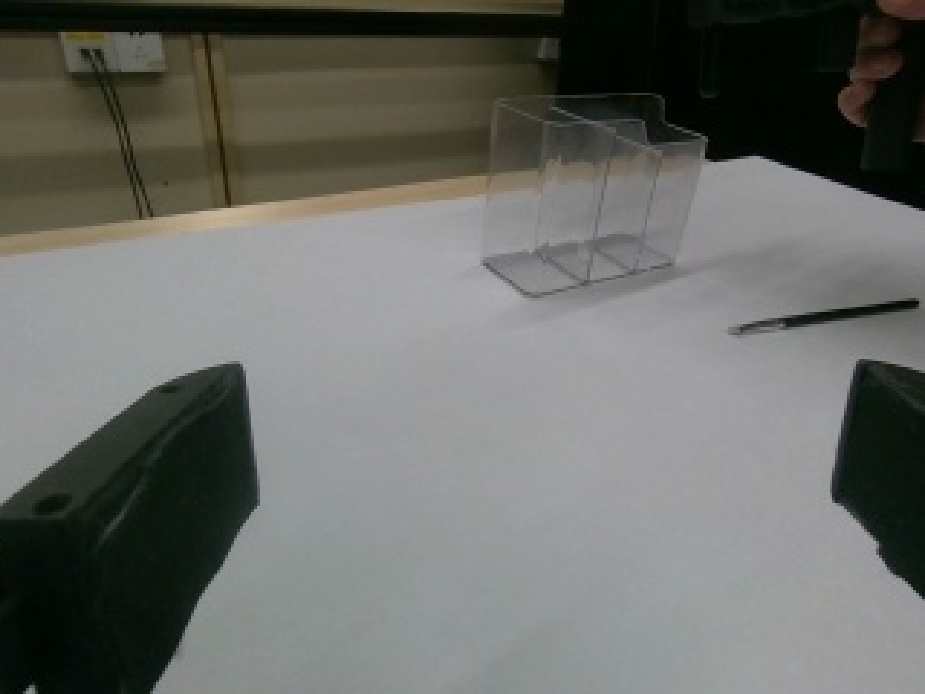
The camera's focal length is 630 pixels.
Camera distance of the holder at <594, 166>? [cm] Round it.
About 34 cm from the camera.
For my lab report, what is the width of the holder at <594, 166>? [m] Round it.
About 0.13 m, judging by the image.
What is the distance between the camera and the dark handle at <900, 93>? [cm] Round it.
About 33 cm.
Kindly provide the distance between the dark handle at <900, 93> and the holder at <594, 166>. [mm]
Close to 168 mm.
